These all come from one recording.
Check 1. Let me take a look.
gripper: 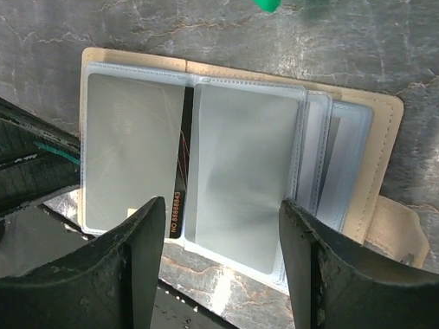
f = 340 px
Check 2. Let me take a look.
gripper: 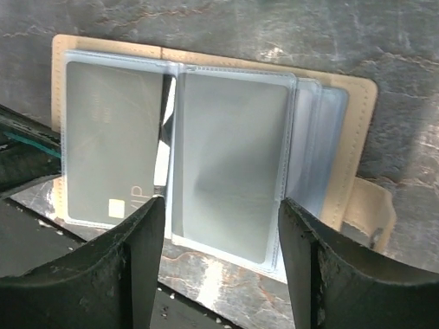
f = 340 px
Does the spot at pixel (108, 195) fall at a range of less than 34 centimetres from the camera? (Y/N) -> Y.
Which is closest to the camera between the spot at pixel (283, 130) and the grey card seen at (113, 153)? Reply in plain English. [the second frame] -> Looking at the spot at pixel (283, 130) and the grey card seen at (113, 153), the camera sits closer to the spot at pixel (283, 130).
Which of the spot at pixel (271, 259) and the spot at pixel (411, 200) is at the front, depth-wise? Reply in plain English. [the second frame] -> Of the spot at pixel (271, 259) and the spot at pixel (411, 200), the shallower in depth is the spot at pixel (411, 200).
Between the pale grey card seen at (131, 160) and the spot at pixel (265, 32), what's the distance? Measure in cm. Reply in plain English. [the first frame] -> The Euclidean distance from the pale grey card seen at (131, 160) to the spot at pixel (265, 32) measures 9.1 centimetres.
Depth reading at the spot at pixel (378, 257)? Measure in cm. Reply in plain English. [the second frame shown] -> From where the picture was taken, the spot at pixel (378, 257) is about 8.3 centimetres away.
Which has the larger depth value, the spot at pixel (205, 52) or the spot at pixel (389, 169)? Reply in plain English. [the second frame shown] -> Between the spot at pixel (205, 52) and the spot at pixel (389, 169), the object deeper in the scene is the spot at pixel (205, 52).
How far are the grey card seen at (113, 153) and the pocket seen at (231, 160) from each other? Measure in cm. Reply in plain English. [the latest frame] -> The grey card seen at (113, 153) and the pocket seen at (231, 160) are 6.2 centimetres apart.
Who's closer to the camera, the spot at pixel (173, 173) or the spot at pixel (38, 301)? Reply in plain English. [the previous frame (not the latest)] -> Weighing the spot at pixel (173, 173) against the spot at pixel (38, 301) for camera distance, the nearer is the spot at pixel (38, 301).
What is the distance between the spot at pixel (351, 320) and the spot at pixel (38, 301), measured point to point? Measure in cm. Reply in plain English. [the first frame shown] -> The distance of the spot at pixel (351, 320) from the spot at pixel (38, 301) is about 5.5 centimetres.
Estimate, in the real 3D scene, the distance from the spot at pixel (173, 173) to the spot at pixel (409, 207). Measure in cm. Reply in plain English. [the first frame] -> The Euclidean distance from the spot at pixel (173, 173) to the spot at pixel (409, 207) measures 11.1 centimetres.
